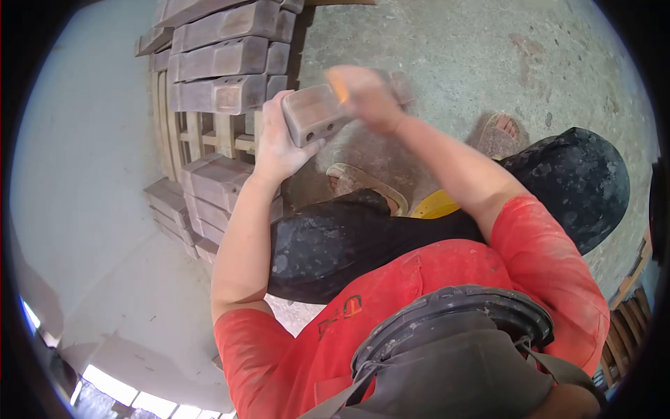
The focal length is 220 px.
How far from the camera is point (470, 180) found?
0.262 meters

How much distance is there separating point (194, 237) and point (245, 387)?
2.309 ft

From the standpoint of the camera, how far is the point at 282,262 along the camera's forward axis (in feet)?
1.035

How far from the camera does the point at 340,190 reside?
592mm

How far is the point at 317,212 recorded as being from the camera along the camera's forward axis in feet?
1.281

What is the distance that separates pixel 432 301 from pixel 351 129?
1.745 ft

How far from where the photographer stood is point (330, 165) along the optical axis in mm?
630

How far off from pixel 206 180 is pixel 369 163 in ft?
1.457

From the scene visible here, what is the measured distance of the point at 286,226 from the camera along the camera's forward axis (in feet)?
1.106

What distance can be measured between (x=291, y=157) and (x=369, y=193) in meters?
0.281

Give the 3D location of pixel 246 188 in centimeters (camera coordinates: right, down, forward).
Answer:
(-13.4, -3.2, 28.8)

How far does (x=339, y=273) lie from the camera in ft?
1.125

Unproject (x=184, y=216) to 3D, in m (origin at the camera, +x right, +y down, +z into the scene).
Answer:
(-0.574, 0.019, 0.646)

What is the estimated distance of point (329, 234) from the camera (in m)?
0.346

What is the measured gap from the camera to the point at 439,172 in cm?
30.3

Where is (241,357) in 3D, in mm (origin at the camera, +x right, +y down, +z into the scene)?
(-108, 162, 179)

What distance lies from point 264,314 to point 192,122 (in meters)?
0.715
